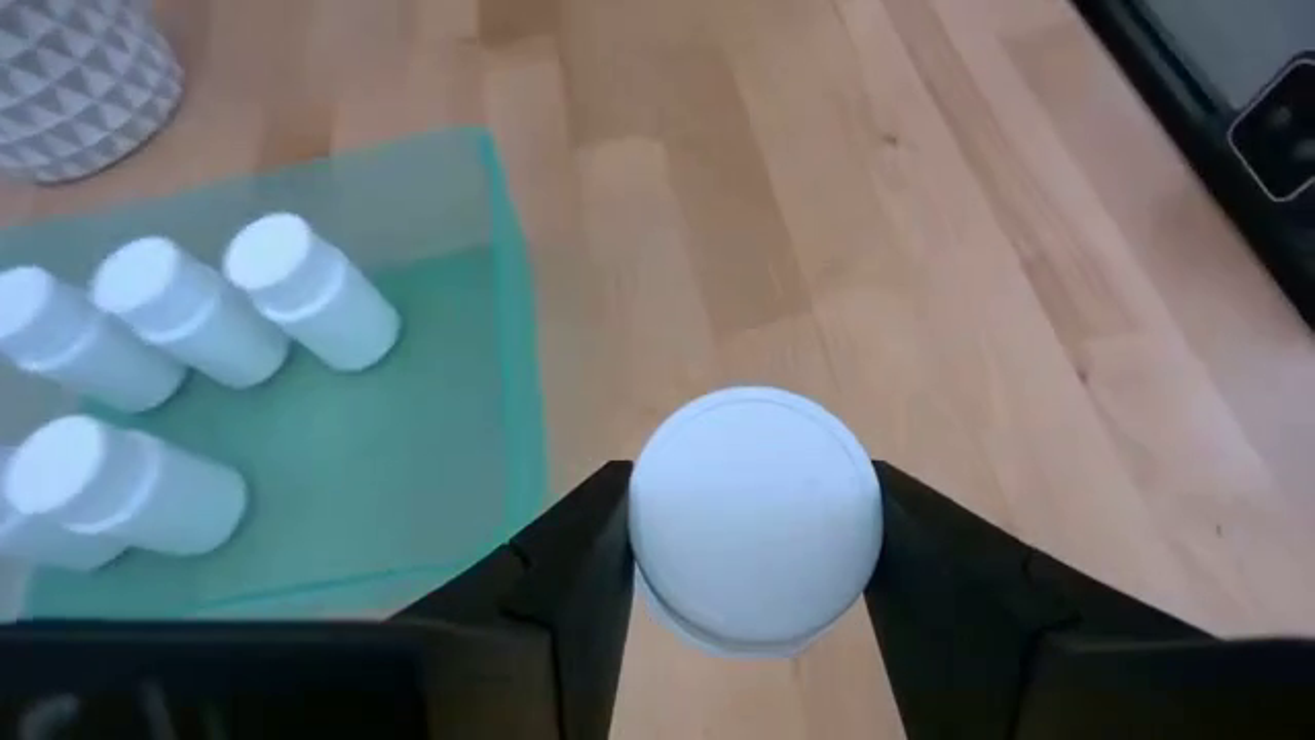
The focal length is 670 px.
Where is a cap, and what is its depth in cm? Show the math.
Pixel: (755, 490)
Opposite edges: (756, 389), (756, 654)
Apparent span = 654 - 389 = 265 px
Real span ~ 3.7 cm
Distance from the camera = focal length * real span / apparent span = 670 * 3.7 / 265 = 9.4 cm
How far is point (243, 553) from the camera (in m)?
0.281
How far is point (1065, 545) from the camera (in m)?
0.243
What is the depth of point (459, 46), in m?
0.408
